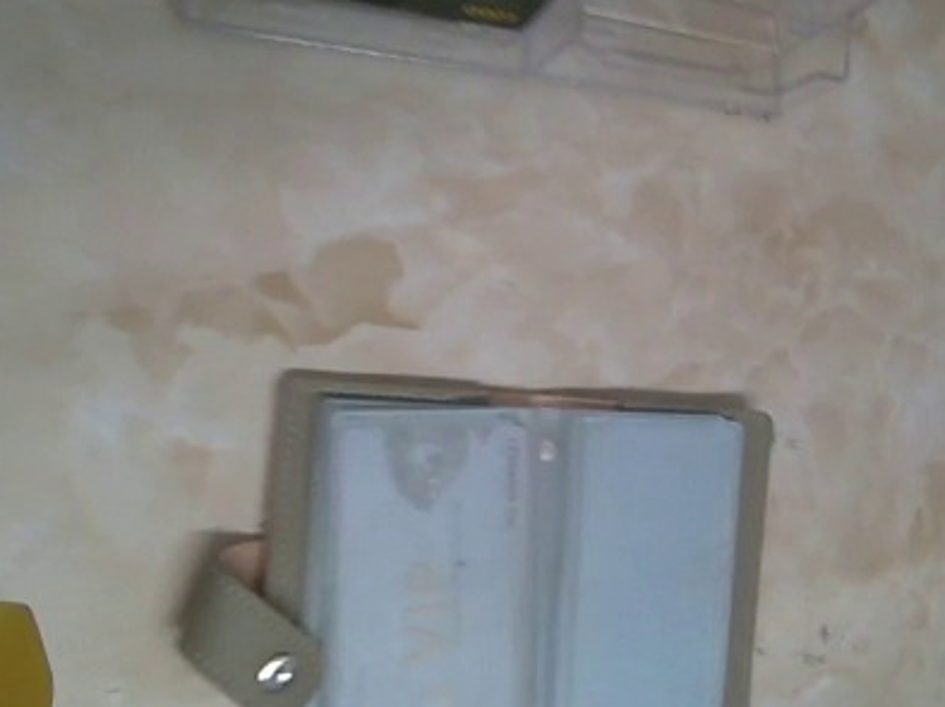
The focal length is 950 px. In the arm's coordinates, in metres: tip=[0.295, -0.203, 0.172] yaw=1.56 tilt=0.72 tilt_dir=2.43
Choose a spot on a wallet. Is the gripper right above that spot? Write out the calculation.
Wallet: at (488, 571)
Going straight down, the gripper lands at: (197, 495)
Error right in the image ≈ 0.075 m
Error up in the image ≈ -0.024 m
Image right, in the arm's axes = (cos(yaw), sin(yaw)) = (cos(1.56), sin(1.56)) = (0.011, 1.000)
Image up, in the arm's axes = (-sin(yaw), cos(yaw)) = (-1.000, 0.011)
Move = error right × image right + error up × image up = 0.075 × (0.011, 1.000) + (-0.024) × (-1.000, 0.011) = (0.025, 0.075) m
New position = tip + move = (0.295, -0.203) + (0.025, 0.075) = (0.320, -0.128) m
Distance to move = √(0.025² + 0.075²) = 0.079 m
Lined up (within 0.02 m)? 0.079 ≥ 0.02, so no
